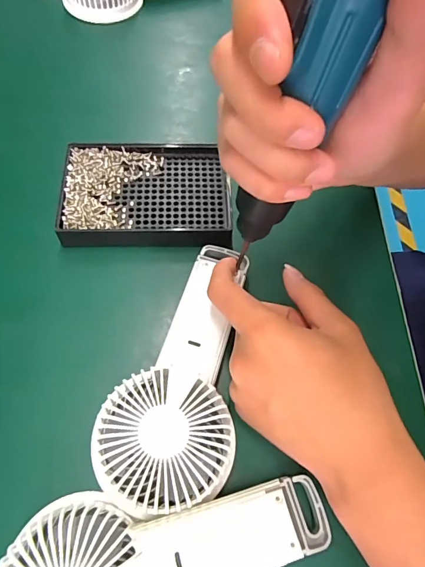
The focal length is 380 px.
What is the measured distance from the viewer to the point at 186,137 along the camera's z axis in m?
0.36

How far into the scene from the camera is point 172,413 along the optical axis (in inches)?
8.75

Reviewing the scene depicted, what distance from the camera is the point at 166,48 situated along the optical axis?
412 mm

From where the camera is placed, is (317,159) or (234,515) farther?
(234,515)

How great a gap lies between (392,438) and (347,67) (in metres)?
0.17

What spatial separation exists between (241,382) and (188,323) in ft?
0.19

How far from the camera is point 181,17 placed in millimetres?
440

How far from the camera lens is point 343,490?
0.651 ft

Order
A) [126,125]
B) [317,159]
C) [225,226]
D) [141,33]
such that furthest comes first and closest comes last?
[141,33] > [126,125] > [225,226] > [317,159]

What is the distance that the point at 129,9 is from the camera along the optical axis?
426mm

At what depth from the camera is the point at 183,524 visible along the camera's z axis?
8.21 inches

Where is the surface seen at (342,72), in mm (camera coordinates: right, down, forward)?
(47, -77, 142)

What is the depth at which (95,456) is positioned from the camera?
0.759 feet

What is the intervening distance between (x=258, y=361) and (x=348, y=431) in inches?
2.23

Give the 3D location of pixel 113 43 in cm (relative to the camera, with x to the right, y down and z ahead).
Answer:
(-10.6, -25.6, 40.5)

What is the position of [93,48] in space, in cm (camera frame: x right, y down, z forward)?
(-12.4, -24.5, 39.7)

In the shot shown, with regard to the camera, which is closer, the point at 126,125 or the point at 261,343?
the point at 261,343

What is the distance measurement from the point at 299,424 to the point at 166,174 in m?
0.22

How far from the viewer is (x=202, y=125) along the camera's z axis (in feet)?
1.20

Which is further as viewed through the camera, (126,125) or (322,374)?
(126,125)

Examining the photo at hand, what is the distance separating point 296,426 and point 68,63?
397mm

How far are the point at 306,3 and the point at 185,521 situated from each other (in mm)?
239

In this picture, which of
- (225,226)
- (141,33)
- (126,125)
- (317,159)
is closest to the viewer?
(317,159)
